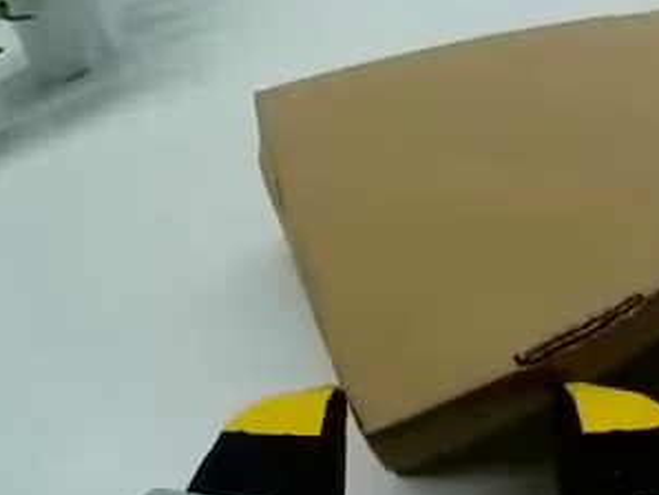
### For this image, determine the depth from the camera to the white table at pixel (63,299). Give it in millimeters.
It's about 269 millimeters away.

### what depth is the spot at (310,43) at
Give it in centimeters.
Approximately 41.0 centimeters.

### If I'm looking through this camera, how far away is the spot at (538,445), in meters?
Depth: 0.172 meters.

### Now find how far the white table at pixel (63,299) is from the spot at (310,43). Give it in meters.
Just about 0.307 meters.

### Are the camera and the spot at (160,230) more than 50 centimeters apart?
No.

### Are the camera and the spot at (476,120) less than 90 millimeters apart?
No.

